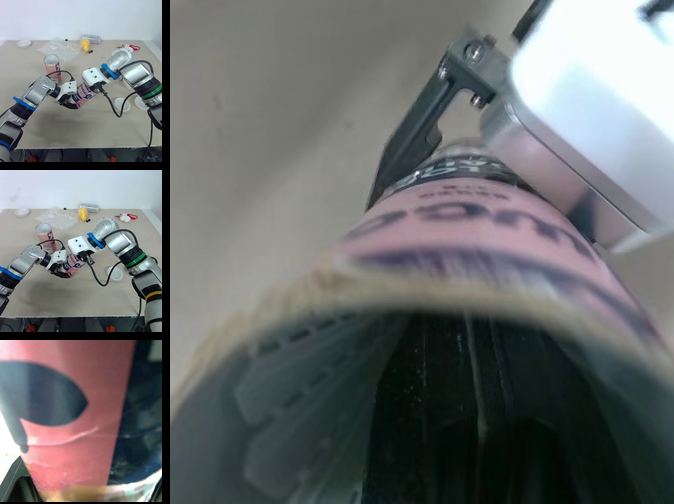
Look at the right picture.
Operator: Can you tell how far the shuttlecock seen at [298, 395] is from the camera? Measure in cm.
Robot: 7.1 cm
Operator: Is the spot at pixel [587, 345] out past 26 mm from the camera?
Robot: Yes
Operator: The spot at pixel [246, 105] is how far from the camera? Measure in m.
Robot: 0.191 m
